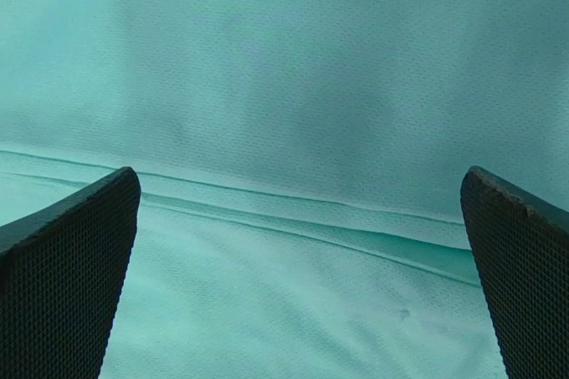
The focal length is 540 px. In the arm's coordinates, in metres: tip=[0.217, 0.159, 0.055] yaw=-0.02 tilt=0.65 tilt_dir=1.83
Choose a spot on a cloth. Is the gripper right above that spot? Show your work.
Cloth: at (291, 40)
Spot straight below the gripper: (331, 127)
Offset right in the picture ~ -0.014 m
Offset up in the picture ~ 0.031 m
Picture right, in the arm's axes = (cos(yaw), sin(yaw)) = (cos(-0.02), sin(-0.02)) = (1.000, -0.020)
Picture up, in the arm's axes = (-sin(yaw), cos(yaw)) = (0.020, 1.000)
Move = offset right * picture right + offset up * picture up = -0.014 * (1.000, -0.020) + 0.031 * (0.020, 1.000) = (-0.013, 0.031) m
New position = tip + move = (0.217, 0.159) + (-0.013, 0.031) = (0.204, 0.190) m
Distance to move = sqrt((-0.013)**2 + 0.031**2) = 0.034 m
Lined up (within 0.02 m)? 0.034 >= 0.02, so no
